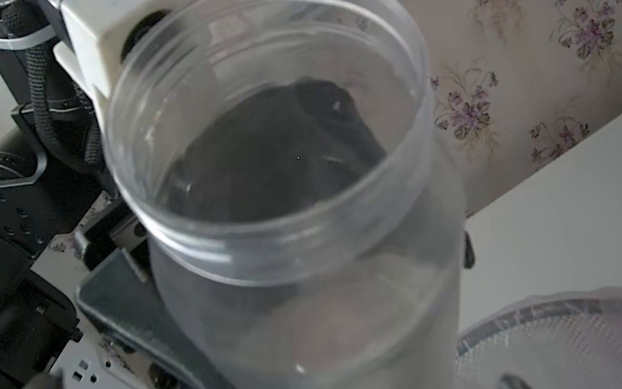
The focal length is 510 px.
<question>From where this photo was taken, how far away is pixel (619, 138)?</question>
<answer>76.6 cm</answer>
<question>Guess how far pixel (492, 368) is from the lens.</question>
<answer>35.4 cm</answer>
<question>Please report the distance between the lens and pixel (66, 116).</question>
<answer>23.4 cm</answer>
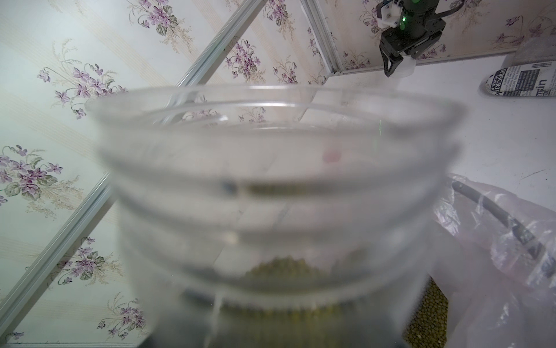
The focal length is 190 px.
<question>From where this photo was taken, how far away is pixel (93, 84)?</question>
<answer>43.5 cm</answer>
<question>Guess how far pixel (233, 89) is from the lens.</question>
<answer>52.7 cm</answer>
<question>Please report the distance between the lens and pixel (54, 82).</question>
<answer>39.8 cm</answer>
